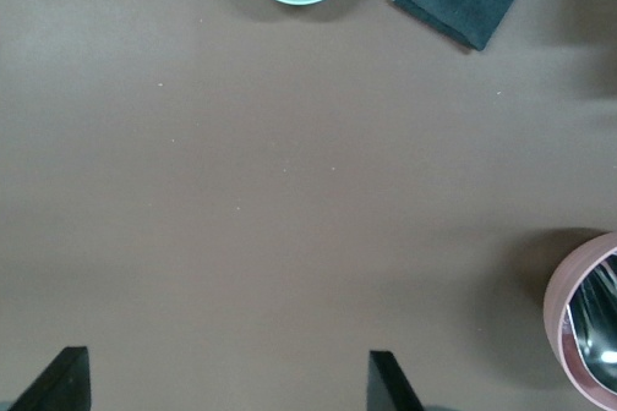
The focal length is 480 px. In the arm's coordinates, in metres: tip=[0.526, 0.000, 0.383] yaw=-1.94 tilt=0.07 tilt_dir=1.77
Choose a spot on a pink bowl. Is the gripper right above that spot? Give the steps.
Pink bowl: at (577, 266)
Spot straight below the gripper: (271, 189)
Offset right in the picture ≈ 0.306 m
Offset up in the picture ≈ -0.068 m
Picture right, in the arm's axes = (cos(yaw), sin(yaw)) = (cos(-1.94), sin(-1.94)) = (-0.361, -0.933)
Picture up, in the arm's axes = (-sin(yaw), cos(yaw)) = (0.933, -0.361)
Move = offset right × picture right + offset up × picture up = 0.306 × (-0.361, -0.933) + (-0.068) × (0.933, -0.361) = (-0.174, -0.261) m
New position = tip + move = (0.526, 0.000) + (-0.174, -0.261) = (0.352, -0.261) m
Length of the move = √((-0.174)² + (-0.261)²) = 0.314 m
Lined up (within 0.02 m)? 0.314 ≥ 0.02, so no
